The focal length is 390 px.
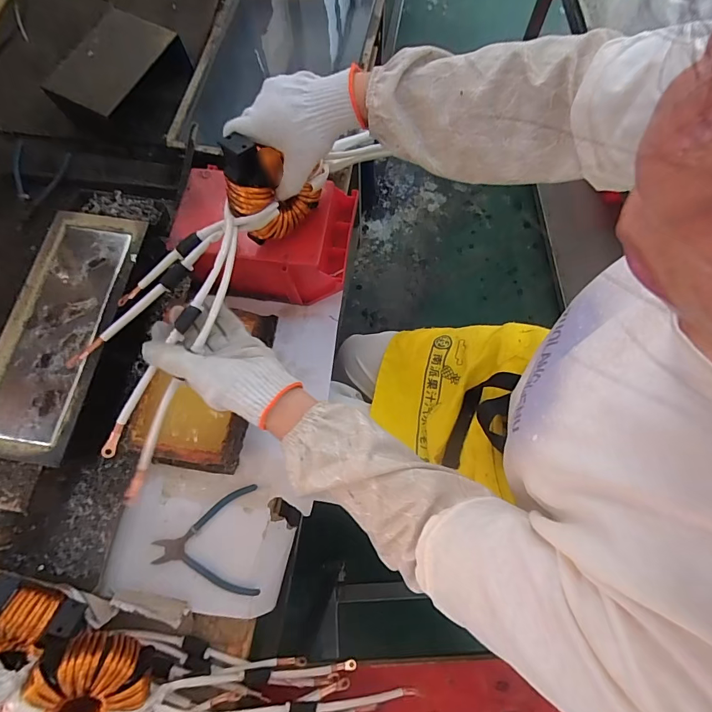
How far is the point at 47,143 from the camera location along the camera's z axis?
2.388 feet

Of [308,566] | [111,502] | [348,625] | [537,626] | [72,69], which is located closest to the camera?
[537,626]

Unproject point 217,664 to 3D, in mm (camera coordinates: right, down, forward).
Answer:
(-172, 383, 502)

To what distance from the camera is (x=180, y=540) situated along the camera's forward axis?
20.49 inches

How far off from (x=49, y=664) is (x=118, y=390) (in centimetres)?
31.2

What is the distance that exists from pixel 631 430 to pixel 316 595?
0.963 m

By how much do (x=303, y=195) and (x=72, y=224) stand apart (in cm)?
35.9

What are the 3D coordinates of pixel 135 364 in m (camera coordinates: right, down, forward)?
(-0.326, 0.011, 0.585)

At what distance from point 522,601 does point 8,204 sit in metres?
0.911

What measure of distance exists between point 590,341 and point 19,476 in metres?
0.622

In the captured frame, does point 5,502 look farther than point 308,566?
No

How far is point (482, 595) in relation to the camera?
0.795 feet

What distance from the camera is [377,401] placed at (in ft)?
1.977

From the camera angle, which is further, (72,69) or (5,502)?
(72,69)

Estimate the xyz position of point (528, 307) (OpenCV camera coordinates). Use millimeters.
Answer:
(621, -176, 1410)

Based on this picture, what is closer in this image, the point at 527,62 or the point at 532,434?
the point at 532,434

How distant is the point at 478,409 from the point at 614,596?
385 mm

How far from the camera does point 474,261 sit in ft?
4.925

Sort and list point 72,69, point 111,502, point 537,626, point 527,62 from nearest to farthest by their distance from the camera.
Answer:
1. point 537,626
2. point 527,62
3. point 111,502
4. point 72,69

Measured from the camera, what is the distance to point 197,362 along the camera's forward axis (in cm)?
37.4

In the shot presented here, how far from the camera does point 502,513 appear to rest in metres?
0.275

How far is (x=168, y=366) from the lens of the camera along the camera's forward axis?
37.8 cm

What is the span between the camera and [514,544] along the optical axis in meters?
0.241
